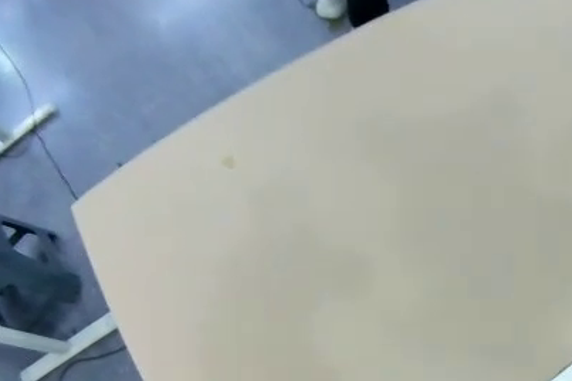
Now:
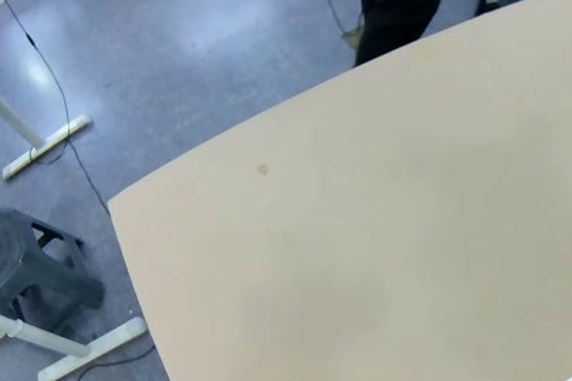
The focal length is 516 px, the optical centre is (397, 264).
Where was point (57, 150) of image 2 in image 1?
[24, 142]
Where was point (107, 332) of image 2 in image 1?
[86, 325]
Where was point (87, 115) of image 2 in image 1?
[52, 104]
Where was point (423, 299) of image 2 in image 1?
[405, 294]
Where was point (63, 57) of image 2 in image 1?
[25, 45]
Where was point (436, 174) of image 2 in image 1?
[413, 160]
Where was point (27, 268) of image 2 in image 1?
[1, 269]
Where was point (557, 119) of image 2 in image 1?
[538, 95]
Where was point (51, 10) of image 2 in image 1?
out of view
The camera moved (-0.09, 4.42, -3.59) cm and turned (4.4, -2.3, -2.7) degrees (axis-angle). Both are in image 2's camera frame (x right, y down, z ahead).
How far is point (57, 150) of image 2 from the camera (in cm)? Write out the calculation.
Match in image 1: (24, 142)
Lens distortion: too large to triangulate
Estimated depth ≈ 186.5 cm
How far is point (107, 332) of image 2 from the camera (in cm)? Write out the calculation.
Match in image 1: (86, 325)
Lens distortion: too large to triangulate
Estimated depth ≈ 160.9 cm
